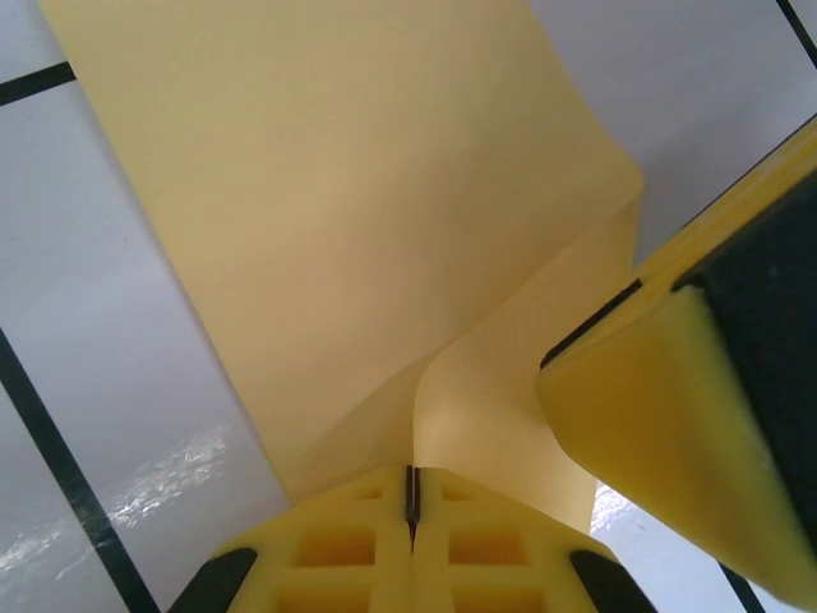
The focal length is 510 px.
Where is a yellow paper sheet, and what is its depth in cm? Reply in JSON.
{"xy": [355, 171], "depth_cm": 10.3}
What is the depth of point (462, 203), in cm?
10.7
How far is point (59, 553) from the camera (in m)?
0.083
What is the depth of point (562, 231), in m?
0.111
